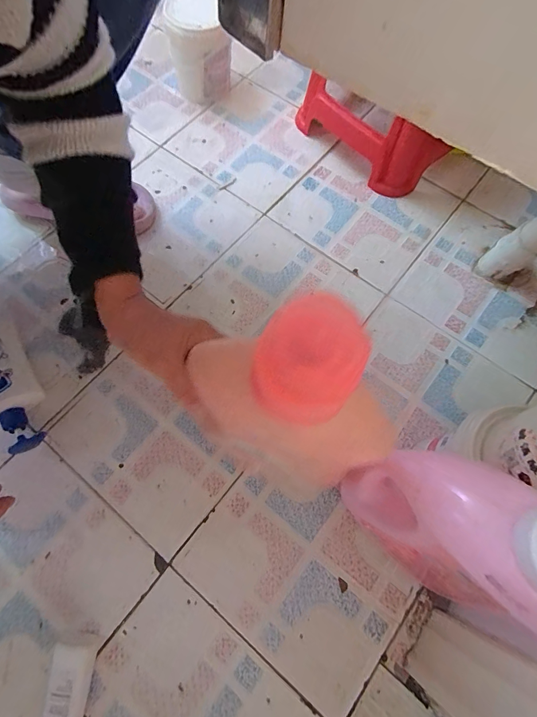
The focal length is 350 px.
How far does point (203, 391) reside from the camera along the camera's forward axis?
0.28 meters

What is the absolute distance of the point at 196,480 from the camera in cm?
44.3

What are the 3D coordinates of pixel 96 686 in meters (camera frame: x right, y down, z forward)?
(-0.192, 0.363, 0.351)

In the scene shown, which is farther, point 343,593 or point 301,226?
point 301,226

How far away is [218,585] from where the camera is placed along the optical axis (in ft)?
1.31

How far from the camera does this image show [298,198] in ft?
2.06

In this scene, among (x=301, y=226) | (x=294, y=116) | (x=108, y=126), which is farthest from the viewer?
(x=294, y=116)

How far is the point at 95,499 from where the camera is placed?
422 mm

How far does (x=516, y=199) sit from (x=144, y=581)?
0.81 m

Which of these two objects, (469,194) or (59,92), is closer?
(59,92)

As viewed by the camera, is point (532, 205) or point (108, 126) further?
point (532, 205)

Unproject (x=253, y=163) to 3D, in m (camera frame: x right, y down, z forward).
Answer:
(-0.034, -0.347, 0.647)

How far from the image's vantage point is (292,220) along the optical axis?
0.61 m

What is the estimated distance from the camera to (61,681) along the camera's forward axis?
32.4 cm

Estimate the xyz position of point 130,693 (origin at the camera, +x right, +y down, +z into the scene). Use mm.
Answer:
(-153, 367, 350)

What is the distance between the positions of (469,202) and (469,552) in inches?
22.91

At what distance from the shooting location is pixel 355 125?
1.962ft

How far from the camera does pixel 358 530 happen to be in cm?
43.8

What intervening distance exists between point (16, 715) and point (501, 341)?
0.76 metres

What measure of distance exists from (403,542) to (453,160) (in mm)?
638

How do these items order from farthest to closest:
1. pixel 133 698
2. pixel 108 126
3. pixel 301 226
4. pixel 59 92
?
1. pixel 301 226
2. pixel 133 698
3. pixel 108 126
4. pixel 59 92

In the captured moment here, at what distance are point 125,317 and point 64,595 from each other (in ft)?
1.15

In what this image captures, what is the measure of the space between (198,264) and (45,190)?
0.935 feet
